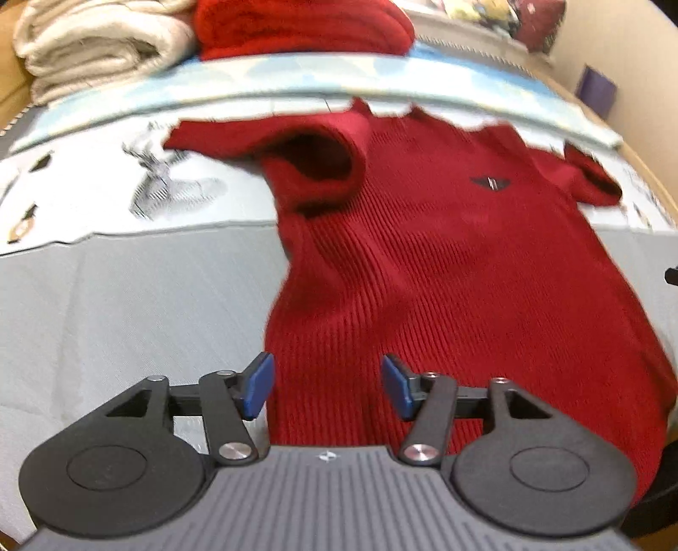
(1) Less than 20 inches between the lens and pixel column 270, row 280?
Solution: Yes
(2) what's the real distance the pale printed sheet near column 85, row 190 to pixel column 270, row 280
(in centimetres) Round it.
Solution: Around 31 centimetres
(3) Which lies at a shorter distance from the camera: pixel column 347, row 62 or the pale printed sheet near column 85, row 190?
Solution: The pale printed sheet near column 85, row 190
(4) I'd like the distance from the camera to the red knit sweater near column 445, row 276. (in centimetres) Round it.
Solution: Around 28 centimetres
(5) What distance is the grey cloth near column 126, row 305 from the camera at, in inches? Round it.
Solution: Around 9 inches
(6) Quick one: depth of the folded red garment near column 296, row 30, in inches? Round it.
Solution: Around 24 inches
